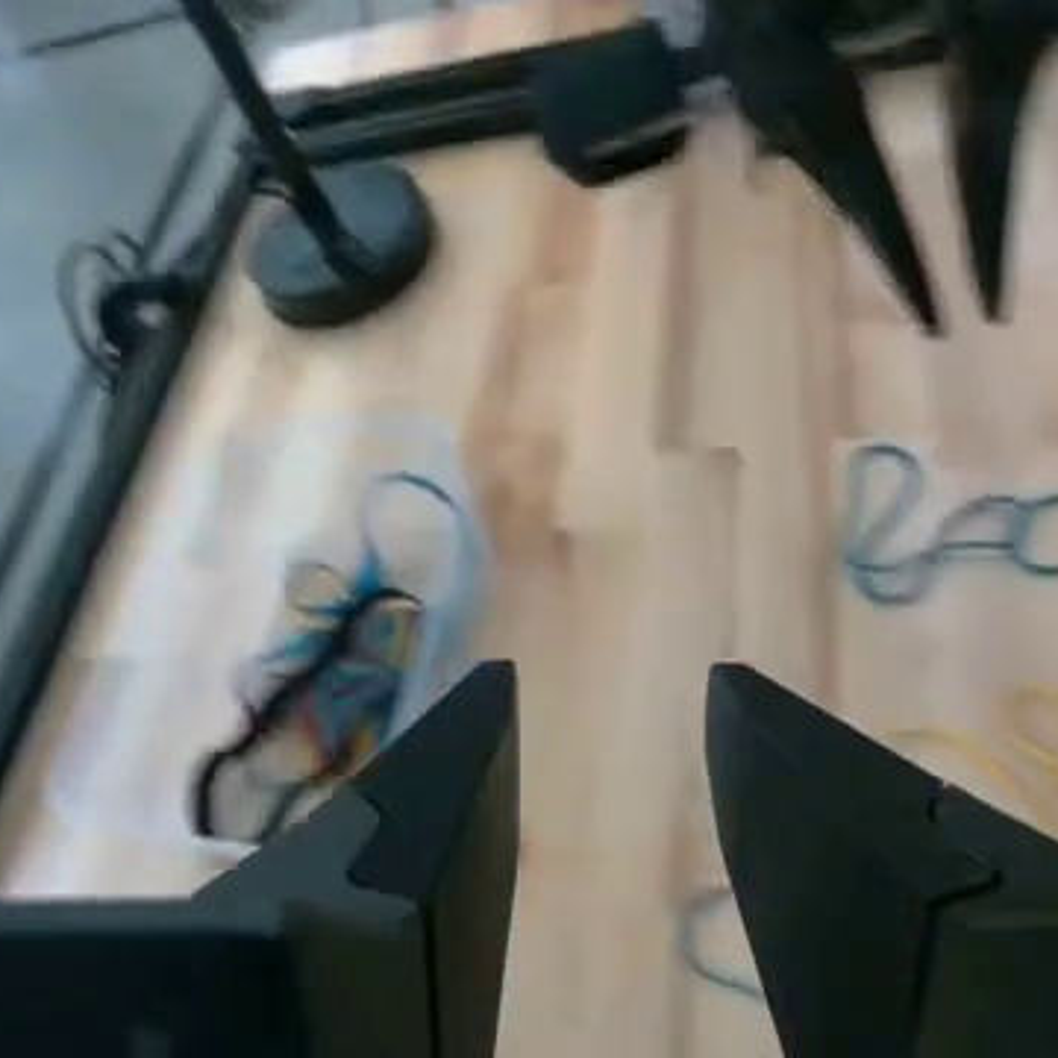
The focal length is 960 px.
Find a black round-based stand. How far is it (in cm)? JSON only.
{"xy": [321, 283], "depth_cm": 58.6}
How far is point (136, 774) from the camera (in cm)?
46.3
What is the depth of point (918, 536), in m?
0.410
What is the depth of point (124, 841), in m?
0.445
